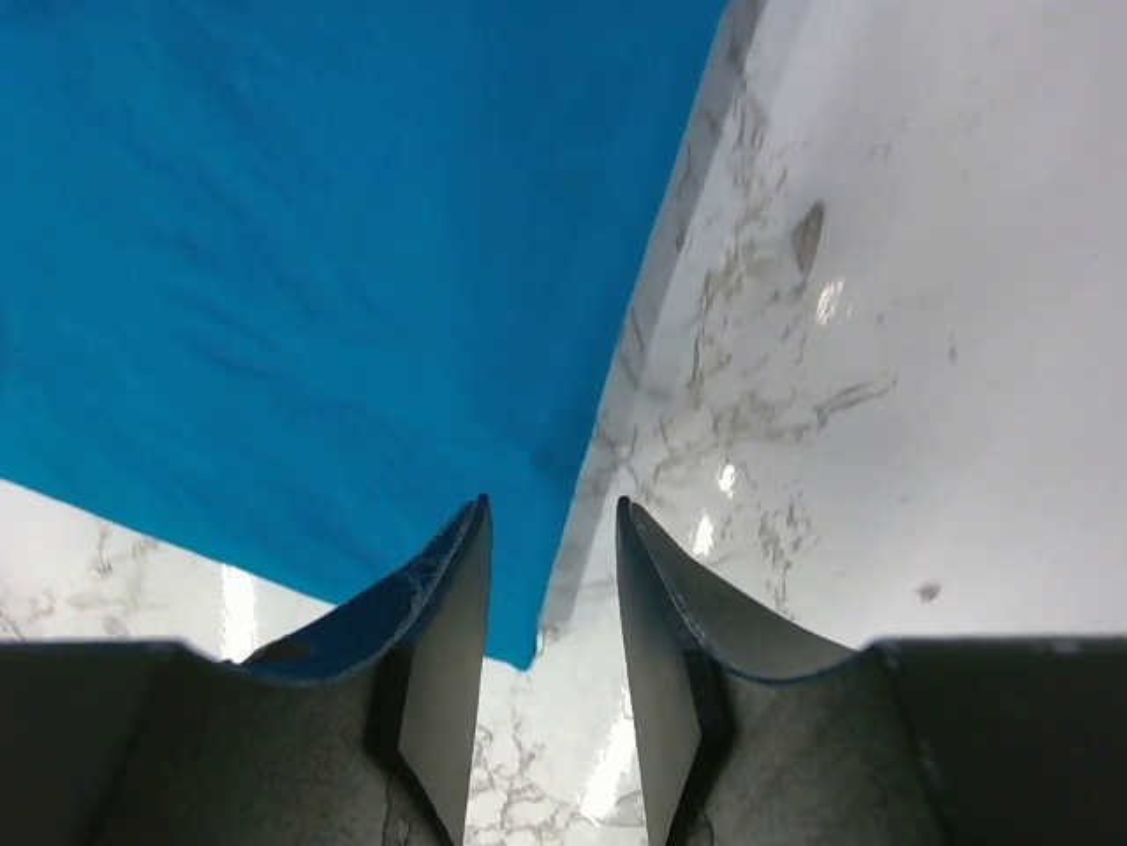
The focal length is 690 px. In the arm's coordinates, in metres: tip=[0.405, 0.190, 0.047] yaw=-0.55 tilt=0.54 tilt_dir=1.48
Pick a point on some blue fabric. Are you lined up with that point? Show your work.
Blue fabric: at (323, 245)
Spot straight below the gripper: (587, 453)
Offset right in the image ~ -0.064 m
Offset up in the image ~ 0.053 m
Image right, in the arm's axes = (cos(yaw), sin(yaw)) = (cos(-0.55), sin(-0.55)) = (0.853, -0.523)
Image up, in the arm's axes = (-sin(yaw), cos(yaw)) = (0.523, 0.853)
Move = offset right * image right + offset up * image up = -0.064 * (0.853, -0.523) + 0.053 * (0.523, 0.853) = (-0.027, 0.079) m
New position = tip + move = (0.405, 0.190) + (-0.027, 0.079) = (0.378, 0.269) m
Distance to move = sqrt((-0.027)**2 + 0.079**2) = 0.083 m
Lined up (within 0.02 m)? 0.083 >= 0.02, so no
